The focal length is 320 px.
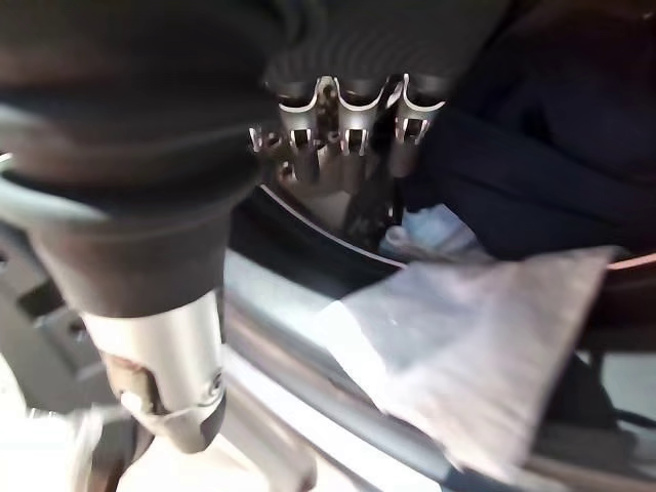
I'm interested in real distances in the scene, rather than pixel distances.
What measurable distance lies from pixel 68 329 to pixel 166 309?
3.50 inches

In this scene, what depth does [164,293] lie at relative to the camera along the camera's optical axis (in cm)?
6.9

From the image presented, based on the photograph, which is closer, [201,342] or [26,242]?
[201,342]

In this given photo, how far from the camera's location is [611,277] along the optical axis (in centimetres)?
12.6

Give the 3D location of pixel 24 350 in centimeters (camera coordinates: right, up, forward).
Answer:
(-11.3, -3.5, 12.6)

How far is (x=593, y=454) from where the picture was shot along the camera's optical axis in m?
0.122

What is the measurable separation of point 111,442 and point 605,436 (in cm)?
21.4

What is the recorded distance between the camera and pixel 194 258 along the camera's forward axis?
0.067m

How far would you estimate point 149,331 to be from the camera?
0.241 feet

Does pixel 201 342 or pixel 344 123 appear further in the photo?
pixel 344 123

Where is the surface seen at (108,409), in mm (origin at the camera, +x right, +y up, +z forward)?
(-94, -68, 149)

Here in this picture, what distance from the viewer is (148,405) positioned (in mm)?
86

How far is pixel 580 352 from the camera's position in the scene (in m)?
0.128

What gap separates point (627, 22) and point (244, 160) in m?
0.172

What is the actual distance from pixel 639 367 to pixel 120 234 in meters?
0.173

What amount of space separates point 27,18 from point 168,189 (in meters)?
0.025

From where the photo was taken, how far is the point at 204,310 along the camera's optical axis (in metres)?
0.079

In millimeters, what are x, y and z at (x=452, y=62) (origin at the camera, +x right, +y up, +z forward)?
(30, 43, 69)

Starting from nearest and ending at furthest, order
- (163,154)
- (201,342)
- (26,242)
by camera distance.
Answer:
(163,154)
(201,342)
(26,242)

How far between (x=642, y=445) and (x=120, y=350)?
17.9cm

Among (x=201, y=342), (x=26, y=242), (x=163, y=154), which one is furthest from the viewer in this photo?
(x=26, y=242)

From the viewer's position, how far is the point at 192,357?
0.083 m

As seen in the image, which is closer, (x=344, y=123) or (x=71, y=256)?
(x=71, y=256)
